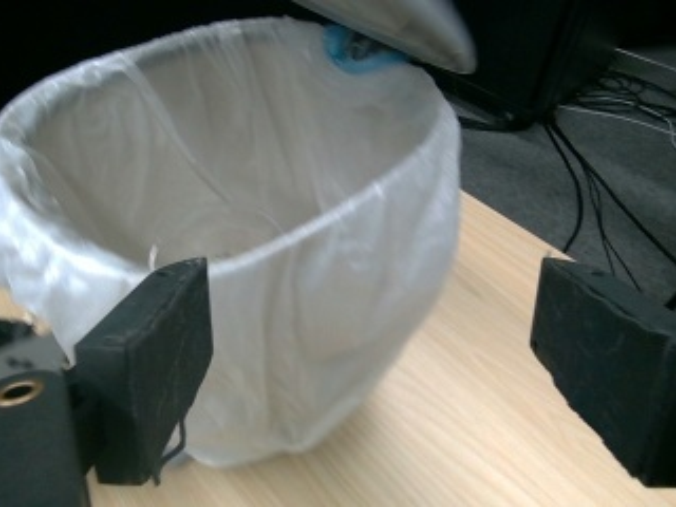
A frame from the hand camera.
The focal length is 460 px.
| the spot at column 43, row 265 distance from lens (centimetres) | 16.4 |
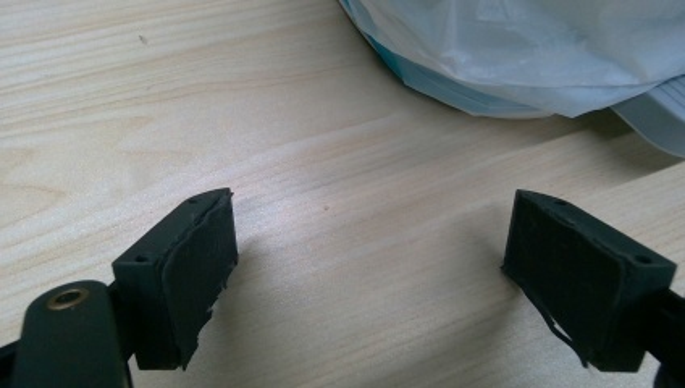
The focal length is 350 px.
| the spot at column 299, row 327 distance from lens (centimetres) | 12.6 |
